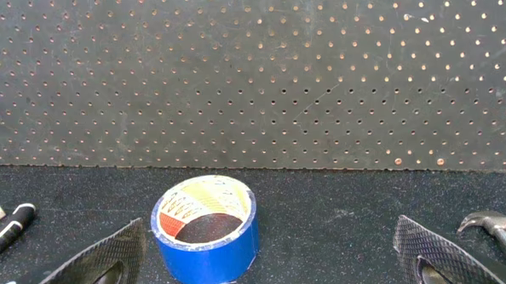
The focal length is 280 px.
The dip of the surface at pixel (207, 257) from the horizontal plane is 86 deg.
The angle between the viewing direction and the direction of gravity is 57 deg.
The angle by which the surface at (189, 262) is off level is 86 deg.
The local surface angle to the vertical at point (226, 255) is 3 deg.
